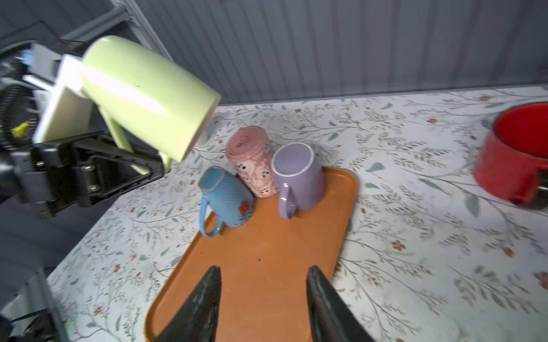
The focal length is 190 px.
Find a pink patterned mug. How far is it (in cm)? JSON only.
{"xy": [252, 161], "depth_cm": 33.4}
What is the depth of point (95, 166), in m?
0.197
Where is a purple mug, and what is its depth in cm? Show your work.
Pixel: (299, 174)
Edge pixels: (292, 142), (304, 209)
Apparent size = sqrt((304 - 292)^2 + (209 - 142)^2) = 68 px
True size ≈ 11.4 cm
Depth = focal length * true size / apparent size = 190 * 11.4 / 68 = 31.9 cm
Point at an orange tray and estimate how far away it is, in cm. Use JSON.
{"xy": [260, 236], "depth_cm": 35.4}
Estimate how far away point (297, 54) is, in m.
0.521
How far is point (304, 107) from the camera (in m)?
0.555
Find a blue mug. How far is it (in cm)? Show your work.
Pixel: (227, 201)
Edge pixels: (201, 201), (255, 201)
Apparent size = 255 - 201 = 54 px
True size ≈ 10.4 cm
Depth = focal length * true size / apparent size = 190 * 10.4 / 54 = 36.6 cm
